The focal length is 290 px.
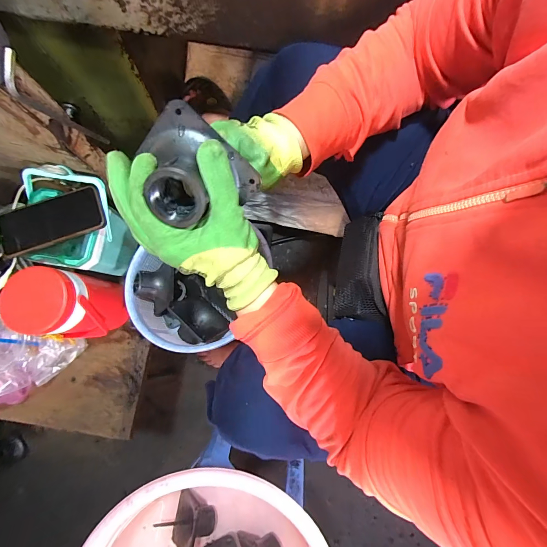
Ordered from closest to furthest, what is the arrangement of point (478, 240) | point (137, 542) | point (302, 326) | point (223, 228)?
point (478, 240), point (223, 228), point (302, 326), point (137, 542)

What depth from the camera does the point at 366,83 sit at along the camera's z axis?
0.297 metres

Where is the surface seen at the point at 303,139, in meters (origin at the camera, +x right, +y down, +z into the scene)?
(0.030, -0.133, 0.292)

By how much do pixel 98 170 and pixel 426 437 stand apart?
1.889 ft

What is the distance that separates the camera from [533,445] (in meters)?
0.127

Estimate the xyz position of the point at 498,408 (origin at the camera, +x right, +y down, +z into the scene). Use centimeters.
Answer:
(11.5, 6.9, 14.7)

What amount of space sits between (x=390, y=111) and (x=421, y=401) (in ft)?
0.957

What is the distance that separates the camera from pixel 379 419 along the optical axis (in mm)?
237

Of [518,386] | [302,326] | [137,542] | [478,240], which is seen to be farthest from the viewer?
[137,542]

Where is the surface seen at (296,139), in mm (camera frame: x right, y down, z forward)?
(23, -131, 287)

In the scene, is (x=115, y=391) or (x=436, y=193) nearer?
(x=436, y=193)

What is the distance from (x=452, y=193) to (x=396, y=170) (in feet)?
0.641

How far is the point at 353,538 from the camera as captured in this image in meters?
0.965

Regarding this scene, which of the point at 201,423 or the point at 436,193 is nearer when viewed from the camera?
the point at 436,193

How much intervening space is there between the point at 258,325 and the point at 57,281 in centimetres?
37.5

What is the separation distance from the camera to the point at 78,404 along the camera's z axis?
2.072 ft

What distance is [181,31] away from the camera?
1.474 ft

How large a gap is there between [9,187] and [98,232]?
16.79 inches

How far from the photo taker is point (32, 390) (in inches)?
24.31

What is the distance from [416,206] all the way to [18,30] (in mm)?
685

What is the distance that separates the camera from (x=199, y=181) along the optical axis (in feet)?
0.726

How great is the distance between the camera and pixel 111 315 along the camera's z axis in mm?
637

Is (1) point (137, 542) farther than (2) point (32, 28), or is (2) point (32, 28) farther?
(1) point (137, 542)
